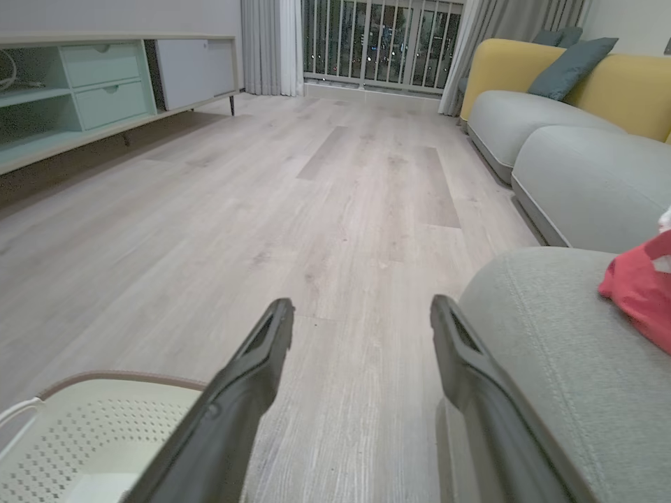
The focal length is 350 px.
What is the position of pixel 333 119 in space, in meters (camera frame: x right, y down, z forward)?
(-0.013, -1.127, 2.982)

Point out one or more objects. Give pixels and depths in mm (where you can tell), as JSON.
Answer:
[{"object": "railed window", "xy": [373, 42]}, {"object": "basket", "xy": [87, 426], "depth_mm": 508}, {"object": "pale green low cabinet", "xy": [17, 105]}]

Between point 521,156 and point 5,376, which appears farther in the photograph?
point 521,156

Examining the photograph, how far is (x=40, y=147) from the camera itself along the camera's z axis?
122.0 centimetres

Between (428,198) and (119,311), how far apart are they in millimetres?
1246

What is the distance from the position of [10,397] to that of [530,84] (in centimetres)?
324.2

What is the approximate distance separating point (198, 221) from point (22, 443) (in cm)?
86.6

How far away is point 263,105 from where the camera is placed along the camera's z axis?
3.277m

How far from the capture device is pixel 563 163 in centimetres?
115.5

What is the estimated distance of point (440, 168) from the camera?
1.978 meters

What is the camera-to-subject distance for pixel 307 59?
404.0 cm

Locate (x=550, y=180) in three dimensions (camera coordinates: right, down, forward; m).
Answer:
(0.783, -0.258, 1.214)

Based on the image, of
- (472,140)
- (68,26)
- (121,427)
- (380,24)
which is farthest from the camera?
(380,24)

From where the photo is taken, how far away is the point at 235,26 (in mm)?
3173

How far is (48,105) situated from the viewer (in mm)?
1334

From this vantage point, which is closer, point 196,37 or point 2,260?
point 2,260

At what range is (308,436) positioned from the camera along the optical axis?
1.947ft

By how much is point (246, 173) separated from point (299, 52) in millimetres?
2613
